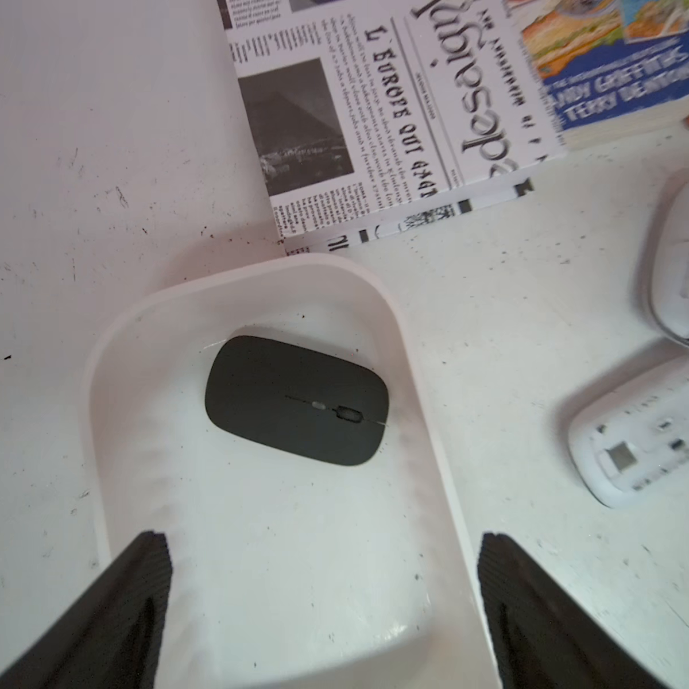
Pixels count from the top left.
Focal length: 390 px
Prompt: How much distance separates the camera from the black mouse @ [298, 400]? Roughly is fine.
Response: Around 23 centimetres.

Prompt: Tell me the actual length of the black mouse @ [298, 400]. Roughly is fine.
Response: Around 11 centimetres.

